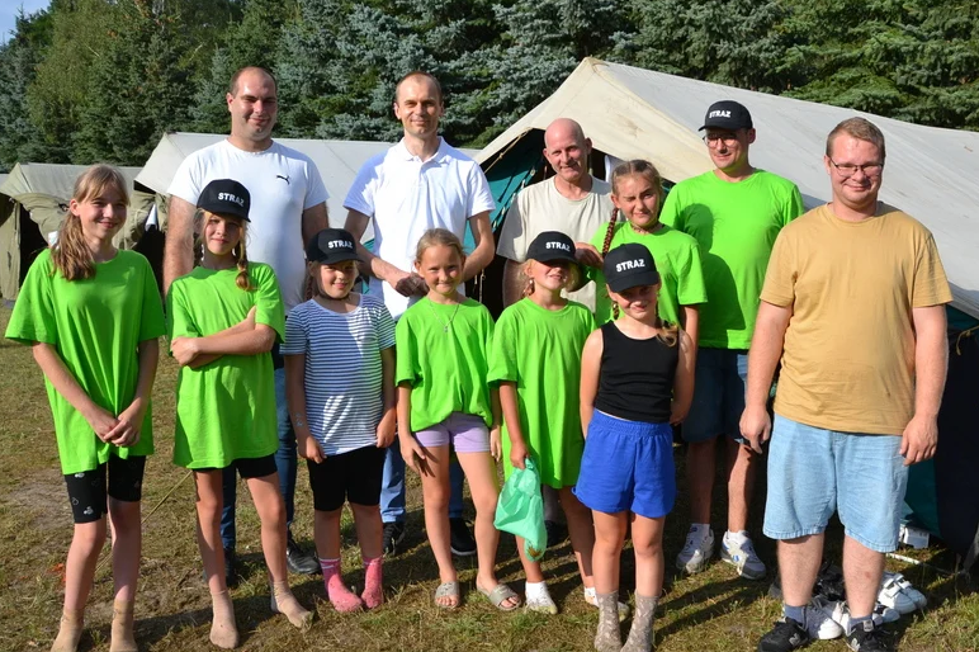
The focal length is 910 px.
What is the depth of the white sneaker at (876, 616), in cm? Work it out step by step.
Edge pixels: (841, 630), (898, 612)
Actual size across the view ≈ 23.3 cm
Apparent size = √((898 − 841)² + (630 − 612)²) = 60 px
Depth = focal length × actual size ÷ apparent size = 910 × 23.3 ÷ 60 = 353.4 cm
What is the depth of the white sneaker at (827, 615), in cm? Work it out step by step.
Edge pixels: (820, 596), (820, 640)
Actual size across the view ≈ 16.6 cm
Apparent size = 640 − 596 = 44 px
Depth = focal length × actual size ÷ apparent size = 910 × 16.6 ÷ 44 = 343.3 cm
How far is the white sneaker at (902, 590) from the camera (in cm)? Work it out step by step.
Edge pixels: (881, 582), (926, 604)
Actual size across the view ≈ 20.5 cm
Apparent size = √((926 − 881)² + (604 − 582)²) = 50 px
Depth = focal length × actual size ÷ apparent size = 910 × 20.5 ÷ 50 = 373.1 cm
